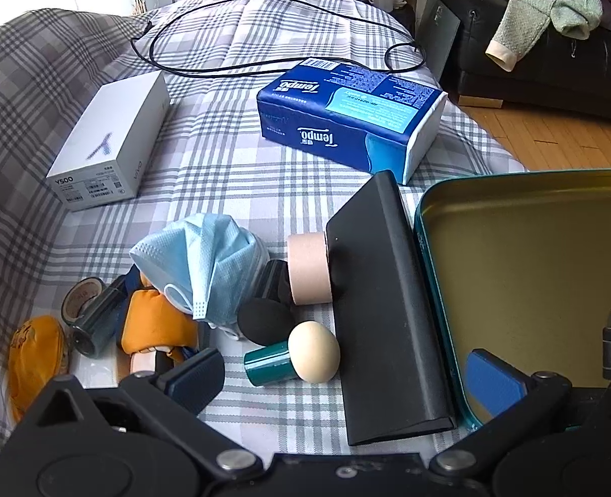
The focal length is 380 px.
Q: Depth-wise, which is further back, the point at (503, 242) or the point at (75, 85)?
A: the point at (75, 85)
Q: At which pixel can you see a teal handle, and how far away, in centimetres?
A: (270, 364), 21.6 cm
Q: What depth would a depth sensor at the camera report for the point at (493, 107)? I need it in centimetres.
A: 105.0 cm
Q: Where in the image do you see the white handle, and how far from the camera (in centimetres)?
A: This photo doesn't show any white handle.
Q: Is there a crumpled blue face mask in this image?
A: yes
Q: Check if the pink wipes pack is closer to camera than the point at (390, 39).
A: There isn't a pink wipes pack in this view.
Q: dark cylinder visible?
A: yes
